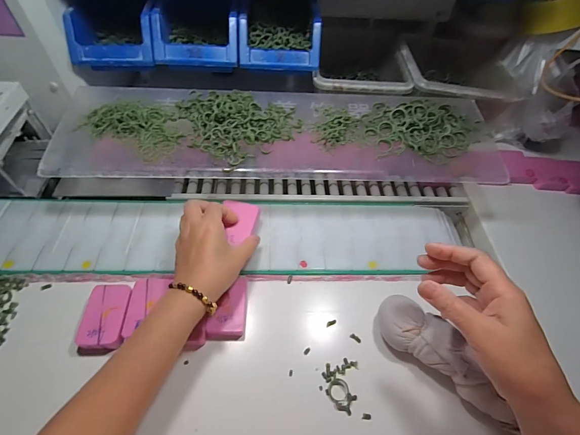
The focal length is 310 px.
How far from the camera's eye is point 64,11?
456mm

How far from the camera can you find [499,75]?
0.586 meters

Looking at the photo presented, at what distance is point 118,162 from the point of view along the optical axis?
15.85 inches

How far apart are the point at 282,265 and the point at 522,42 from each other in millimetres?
574

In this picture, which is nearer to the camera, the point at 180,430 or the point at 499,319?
the point at 499,319

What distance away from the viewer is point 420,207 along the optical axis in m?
0.505

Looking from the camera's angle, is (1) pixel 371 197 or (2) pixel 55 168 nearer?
(2) pixel 55 168

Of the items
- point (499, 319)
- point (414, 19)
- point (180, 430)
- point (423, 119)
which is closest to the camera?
point (499, 319)

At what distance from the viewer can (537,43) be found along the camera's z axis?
1.736ft

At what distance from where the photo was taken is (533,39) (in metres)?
0.532

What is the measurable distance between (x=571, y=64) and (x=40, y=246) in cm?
86.4

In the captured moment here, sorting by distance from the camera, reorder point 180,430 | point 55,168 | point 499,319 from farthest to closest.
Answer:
point 55,168, point 180,430, point 499,319

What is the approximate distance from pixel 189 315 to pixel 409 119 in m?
0.382

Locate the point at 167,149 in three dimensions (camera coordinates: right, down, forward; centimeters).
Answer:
(-16.1, -8.9, 41.5)

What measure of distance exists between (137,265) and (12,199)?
0.798 ft

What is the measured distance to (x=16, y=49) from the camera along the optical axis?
45.0cm

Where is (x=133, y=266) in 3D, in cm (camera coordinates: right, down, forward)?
(-20.8, 6.6, 42.0)

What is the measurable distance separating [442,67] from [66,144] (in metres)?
0.678

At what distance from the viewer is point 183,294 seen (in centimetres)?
31.9

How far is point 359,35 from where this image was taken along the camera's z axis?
0.623 metres

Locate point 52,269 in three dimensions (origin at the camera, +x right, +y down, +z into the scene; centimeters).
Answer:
(-31.0, 6.9, 41.2)

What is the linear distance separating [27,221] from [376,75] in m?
0.647

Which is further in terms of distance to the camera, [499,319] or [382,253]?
[382,253]
